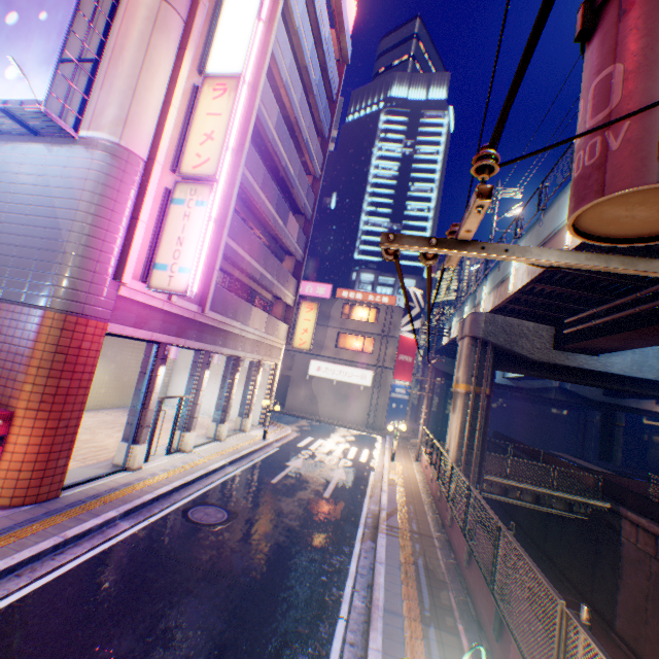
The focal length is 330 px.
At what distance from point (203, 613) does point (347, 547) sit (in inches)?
167

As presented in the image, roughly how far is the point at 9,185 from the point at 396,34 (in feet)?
329

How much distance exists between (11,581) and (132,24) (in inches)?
510

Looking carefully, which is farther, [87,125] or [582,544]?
[582,544]

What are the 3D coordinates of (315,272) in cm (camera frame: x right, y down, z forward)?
(-269, -1106, 6375)

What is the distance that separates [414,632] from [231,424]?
16.4 m

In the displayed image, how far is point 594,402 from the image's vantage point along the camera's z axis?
40906 mm

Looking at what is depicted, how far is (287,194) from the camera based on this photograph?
21.4m

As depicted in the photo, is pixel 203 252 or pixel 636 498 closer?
pixel 203 252

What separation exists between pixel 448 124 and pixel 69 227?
7310cm

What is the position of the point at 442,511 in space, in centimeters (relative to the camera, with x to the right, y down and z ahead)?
(394, 635, 1152)

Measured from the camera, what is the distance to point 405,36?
77000mm

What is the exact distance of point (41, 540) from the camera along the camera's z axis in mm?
6516

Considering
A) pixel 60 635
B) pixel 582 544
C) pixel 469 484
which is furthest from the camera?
pixel 582 544

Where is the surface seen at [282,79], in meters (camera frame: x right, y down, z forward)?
(-2.27, -12.10, 15.96)

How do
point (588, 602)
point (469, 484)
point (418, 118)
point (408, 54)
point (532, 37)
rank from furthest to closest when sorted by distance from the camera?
point (408, 54) → point (418, 118) → point (588, 602) → point (469, 484) → point (532, 37)

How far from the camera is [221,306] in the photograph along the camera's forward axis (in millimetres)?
13859

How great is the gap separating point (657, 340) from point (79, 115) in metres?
20.3

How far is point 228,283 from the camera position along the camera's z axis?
17219 millimetres

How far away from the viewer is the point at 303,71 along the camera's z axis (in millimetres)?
19375

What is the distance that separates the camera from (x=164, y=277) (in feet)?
30.9

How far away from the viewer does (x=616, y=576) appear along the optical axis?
1731 cm

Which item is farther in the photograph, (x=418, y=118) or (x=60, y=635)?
(x=418, y=118)
